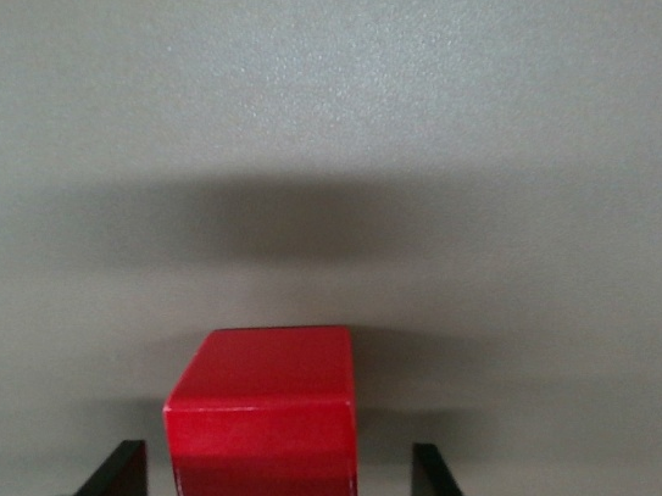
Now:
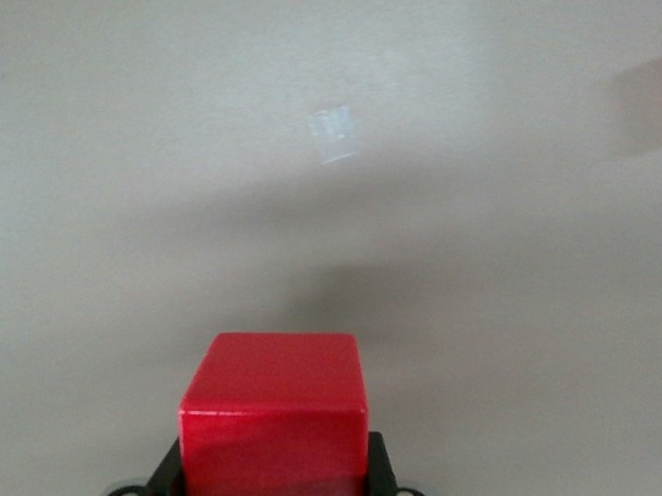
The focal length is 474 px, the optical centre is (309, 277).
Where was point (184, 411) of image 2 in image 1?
moved
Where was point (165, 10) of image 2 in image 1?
out of view
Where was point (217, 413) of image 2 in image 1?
moved
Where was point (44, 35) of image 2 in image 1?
out of view
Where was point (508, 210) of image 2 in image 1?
out of view
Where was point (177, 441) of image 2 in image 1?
on the gripper
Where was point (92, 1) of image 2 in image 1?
out of view
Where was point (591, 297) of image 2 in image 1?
out of view
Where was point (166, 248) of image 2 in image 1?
[197, 25]
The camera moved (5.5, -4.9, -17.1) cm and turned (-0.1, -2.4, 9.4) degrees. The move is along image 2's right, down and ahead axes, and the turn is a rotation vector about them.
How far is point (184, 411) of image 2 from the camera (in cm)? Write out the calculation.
In image 1: it moved, so can't triangulate
Estimated depth ≈ 12.8 cm
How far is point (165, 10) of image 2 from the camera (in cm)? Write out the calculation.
In image 1: out of view, so can't triangulate
Estimated depth ≈ 26.9 cm
